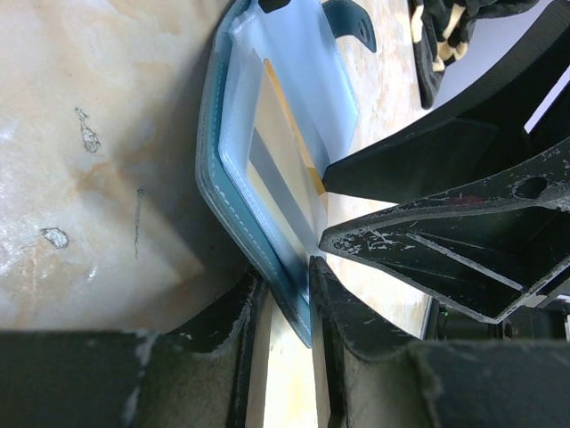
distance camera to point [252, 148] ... 5 inches
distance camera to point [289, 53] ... 6 inches
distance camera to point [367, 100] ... 11 inches
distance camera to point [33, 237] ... 3 inches
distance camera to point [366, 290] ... 11 inches
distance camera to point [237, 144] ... 4 inches
